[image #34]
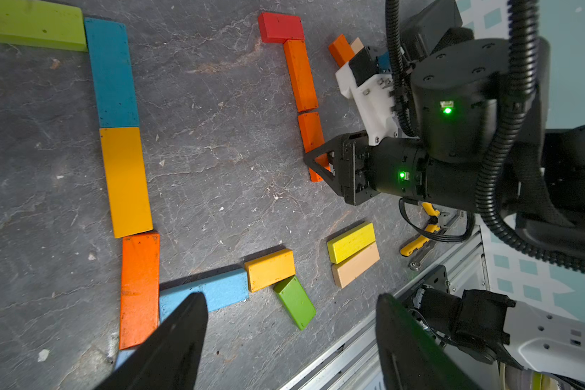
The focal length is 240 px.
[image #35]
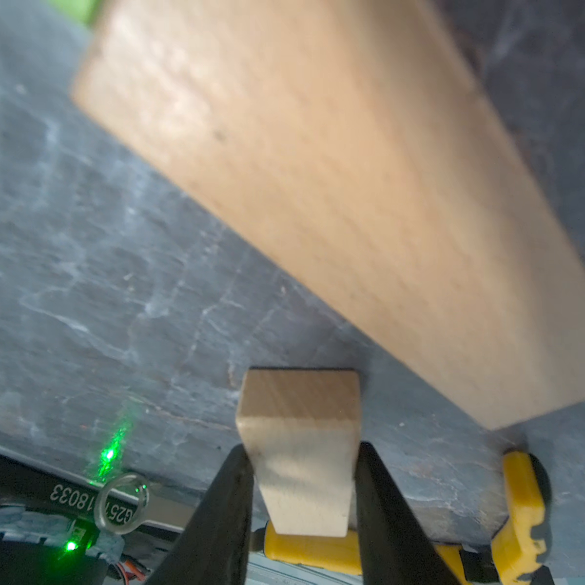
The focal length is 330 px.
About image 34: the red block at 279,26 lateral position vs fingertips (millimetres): left 12
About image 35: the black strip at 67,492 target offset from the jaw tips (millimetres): left 98, then down 44, then forward 21
